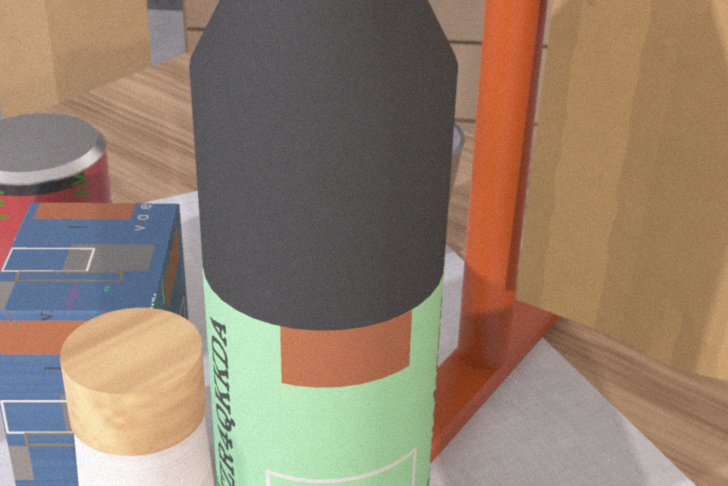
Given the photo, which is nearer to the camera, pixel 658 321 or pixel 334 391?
pixel 334 391

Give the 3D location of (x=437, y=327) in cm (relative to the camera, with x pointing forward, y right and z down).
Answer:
(41.2, 2.7, 3.1)

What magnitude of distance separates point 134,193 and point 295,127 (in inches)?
17.58

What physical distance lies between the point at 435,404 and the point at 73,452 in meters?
0.190

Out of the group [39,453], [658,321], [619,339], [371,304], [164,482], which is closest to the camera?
[164,482]

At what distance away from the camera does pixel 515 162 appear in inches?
20.56

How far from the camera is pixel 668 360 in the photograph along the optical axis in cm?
50.0

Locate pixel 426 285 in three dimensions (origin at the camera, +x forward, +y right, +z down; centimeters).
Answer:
(38.8, 2.2, 1.5)

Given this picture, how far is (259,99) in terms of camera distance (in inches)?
13.24

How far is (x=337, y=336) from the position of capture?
377 mm

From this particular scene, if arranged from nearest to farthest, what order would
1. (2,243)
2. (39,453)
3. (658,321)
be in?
(39,453) < (658,321) < (2,243)

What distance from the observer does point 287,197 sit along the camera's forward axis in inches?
13.74

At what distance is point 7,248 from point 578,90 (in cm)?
29.7

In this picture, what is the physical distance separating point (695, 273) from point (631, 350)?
6.24 inches

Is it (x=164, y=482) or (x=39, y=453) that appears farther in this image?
(x=39, y=453)

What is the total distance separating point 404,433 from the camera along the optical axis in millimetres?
416

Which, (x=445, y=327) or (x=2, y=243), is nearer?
(x=2, y=243)

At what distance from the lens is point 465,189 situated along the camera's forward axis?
0.775m

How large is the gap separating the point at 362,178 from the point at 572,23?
16.1 centimetres

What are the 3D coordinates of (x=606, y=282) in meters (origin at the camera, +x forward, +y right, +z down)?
(0.507, 0.109, 0.018)

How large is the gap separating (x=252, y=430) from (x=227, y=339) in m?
0.037

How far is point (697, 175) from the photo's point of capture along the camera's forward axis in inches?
18.00

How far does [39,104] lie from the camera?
203.5 cm
